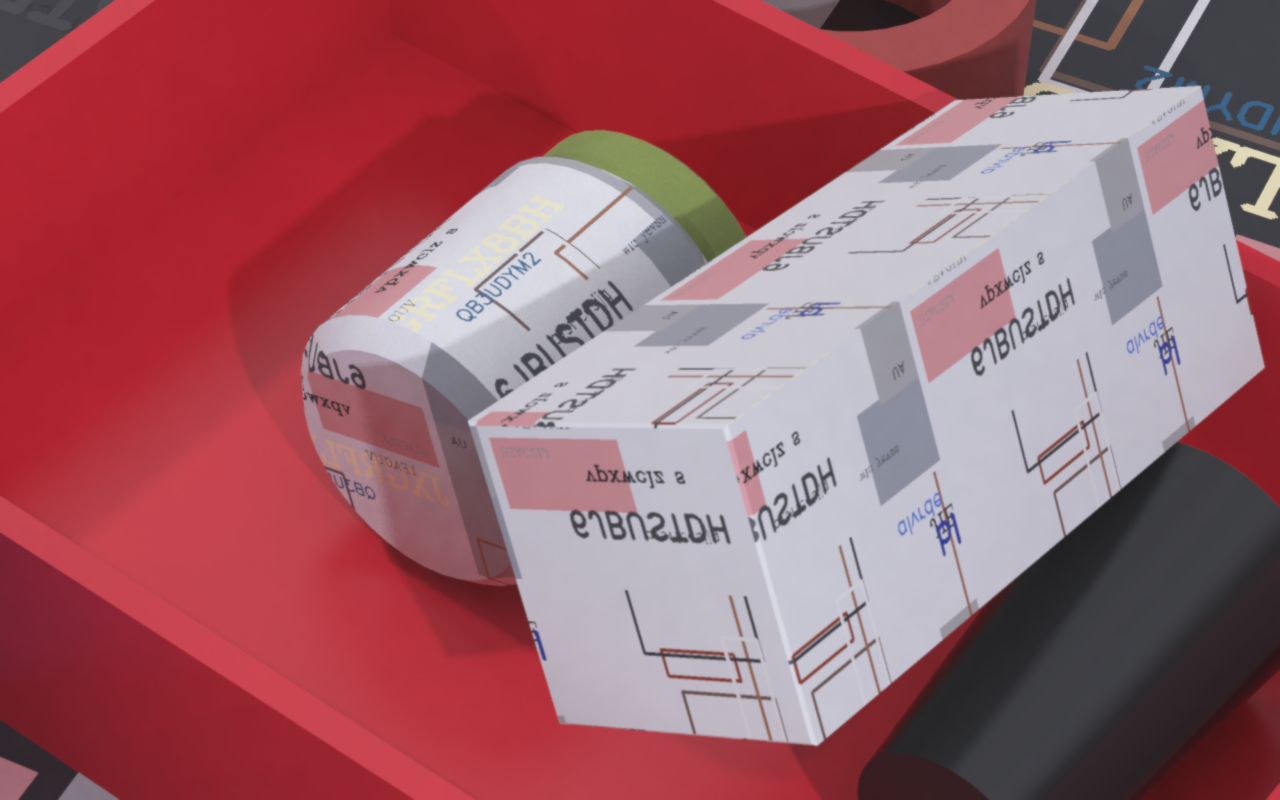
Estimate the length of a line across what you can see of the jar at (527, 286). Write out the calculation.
True span ≈ 11.7 cm
Opposite edges: (370, 525), (628, 136)
Apparent span = √((628 − 370)² + (525 − 136)²) = 467 px
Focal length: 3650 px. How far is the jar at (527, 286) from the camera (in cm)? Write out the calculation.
Depth = focal length × true span ÷ apparent span = 3650 × 11.7 ÷ 467 = 91.4 cm
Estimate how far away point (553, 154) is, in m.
0.923
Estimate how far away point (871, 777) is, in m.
0.823
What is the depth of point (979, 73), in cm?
100.0
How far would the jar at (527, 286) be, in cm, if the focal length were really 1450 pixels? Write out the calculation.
Depth = focal length × true span ÷ apparent span = 1450 × 11.7 ÷ 467 = 36.3 cm
